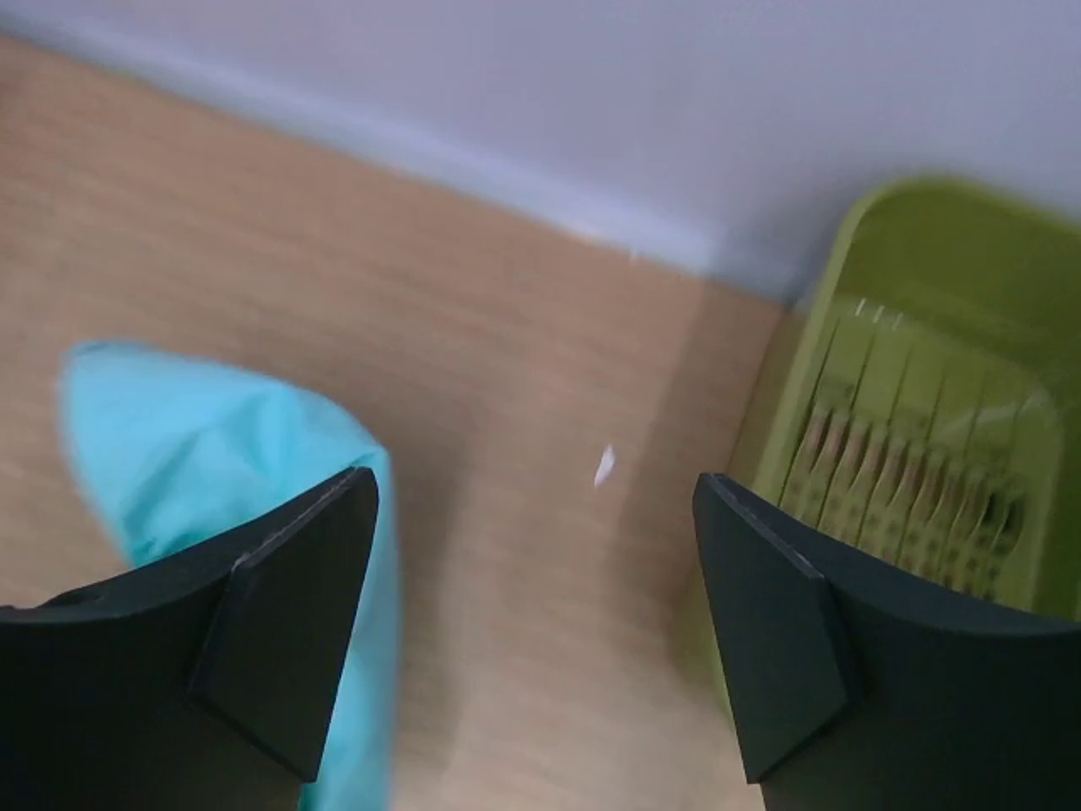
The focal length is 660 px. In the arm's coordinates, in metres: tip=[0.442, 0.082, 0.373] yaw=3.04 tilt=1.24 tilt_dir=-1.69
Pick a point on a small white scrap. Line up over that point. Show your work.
Small white scrap: at (605, 465)
Spot straight below the gripper: (502, 605)
Error right in the image ≈ 0.078 m
Error up in the image ≈ 0.106 m
Image right, in the arm's axes = (cos(yaw), sin(yaw)) = (cos(3.04), sin(3.04)) = (-0.995, 0.101)
Image up, in the arm's axes = (-sin(yaw), cos(yaw)) = (-0.101, -0.995)
Move = error right × image right + error up × image up = 0.078 × (-0.995, 0.101) + 0.106 × (-0.101, -0.995) = (-0.088, -0.098) m
Goal = tip + move = (0.442, 0.082) + (-0.088, -0.098) = (0.354, -0.016) m
Distance to move = √((-0.088)² + (-0.098)²) = 0.132 m
Lined up before the move (within 0.02 m)? 0.132 ≥ 0.02, so no
